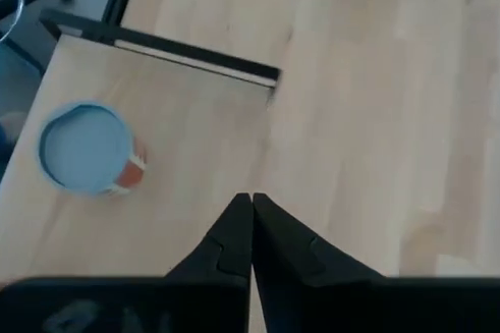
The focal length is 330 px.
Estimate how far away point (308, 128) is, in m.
0.438
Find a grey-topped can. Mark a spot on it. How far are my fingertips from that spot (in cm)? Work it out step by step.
Where the fingertips would meet: at (251, 214), depth ≈ 10.9 cm
Grey-topped can: at (88, 149), depth ≈ 22.8 cm
Forward = object depth - fingertip depth = 22.8 - 10.9 = 11.9 cm
Right of the fingertips ≈ -10.1 cm
Down from the fingertips ≈ -2.5 cm
Distance = √(forward² + right² + down²) = √(11.9² + (-10.1)² + (-2.5)²) = 15.8 cm
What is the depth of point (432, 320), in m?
0.035
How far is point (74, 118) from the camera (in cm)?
23.1
